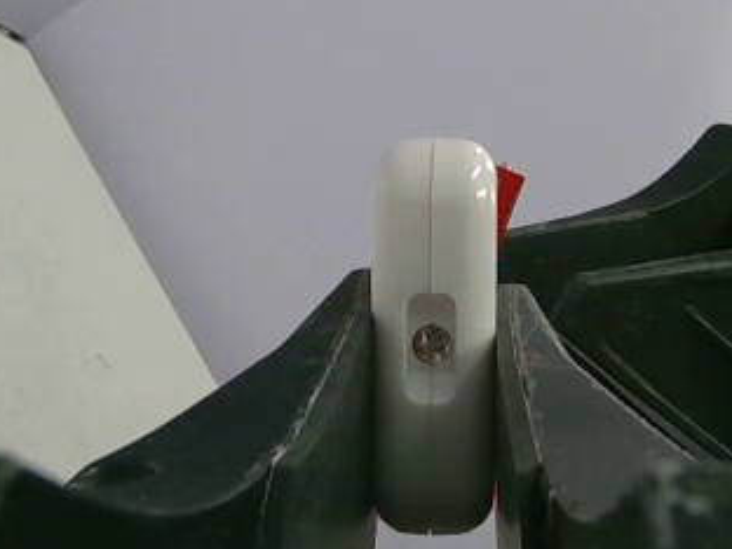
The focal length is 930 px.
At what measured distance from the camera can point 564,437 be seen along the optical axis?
83 mm

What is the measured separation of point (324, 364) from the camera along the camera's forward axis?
0.340 ft

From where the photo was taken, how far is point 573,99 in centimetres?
86.1

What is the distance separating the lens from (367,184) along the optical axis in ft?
2.95

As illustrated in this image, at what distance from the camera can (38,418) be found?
58.9 cm

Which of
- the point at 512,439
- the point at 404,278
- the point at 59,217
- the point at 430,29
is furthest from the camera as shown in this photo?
the point at 430,29

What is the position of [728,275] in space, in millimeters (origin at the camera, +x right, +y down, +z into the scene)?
(87, 0, 213)

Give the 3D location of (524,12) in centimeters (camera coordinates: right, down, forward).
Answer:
(15.6, -25.8, 88.2)

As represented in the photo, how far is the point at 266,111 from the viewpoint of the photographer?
93.6 cm

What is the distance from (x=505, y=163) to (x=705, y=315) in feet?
2.19

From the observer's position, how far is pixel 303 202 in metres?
0.91

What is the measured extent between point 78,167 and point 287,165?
7.65 inches

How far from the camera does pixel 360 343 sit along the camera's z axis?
0.11m

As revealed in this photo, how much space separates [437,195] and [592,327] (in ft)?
0.32

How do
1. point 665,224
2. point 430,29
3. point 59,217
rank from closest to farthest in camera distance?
point 665,224, point 59,217, point 430,29

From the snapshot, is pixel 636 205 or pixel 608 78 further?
pixel 608 78

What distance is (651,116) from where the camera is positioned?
84.3 centimetres

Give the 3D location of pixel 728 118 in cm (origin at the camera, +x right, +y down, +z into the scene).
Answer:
(33.8, -14.5, 82.2)

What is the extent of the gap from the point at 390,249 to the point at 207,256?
82.5 cm

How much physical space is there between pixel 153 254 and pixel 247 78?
19.9cm

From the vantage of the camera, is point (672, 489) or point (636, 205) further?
point (636, 205)

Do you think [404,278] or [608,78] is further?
[608,78]

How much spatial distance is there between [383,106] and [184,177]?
0.21m
